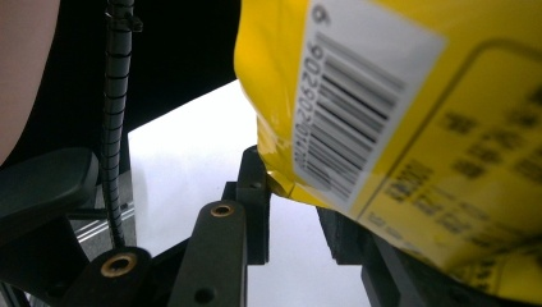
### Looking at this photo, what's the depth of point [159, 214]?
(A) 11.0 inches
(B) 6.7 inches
(A) 11.0 inches

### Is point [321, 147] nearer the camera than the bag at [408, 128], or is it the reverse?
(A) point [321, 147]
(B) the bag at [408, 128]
(B) the bag at [408, 128]

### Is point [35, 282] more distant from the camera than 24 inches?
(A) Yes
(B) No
(B) No

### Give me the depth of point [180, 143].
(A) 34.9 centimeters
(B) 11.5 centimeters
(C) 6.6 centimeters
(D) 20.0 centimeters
(A) 34.9 centimeters

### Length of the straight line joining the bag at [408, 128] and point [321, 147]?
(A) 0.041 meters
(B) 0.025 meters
(B) 0.025 meters

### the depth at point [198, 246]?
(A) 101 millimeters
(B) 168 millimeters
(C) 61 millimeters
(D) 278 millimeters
(C) 61 millimeters

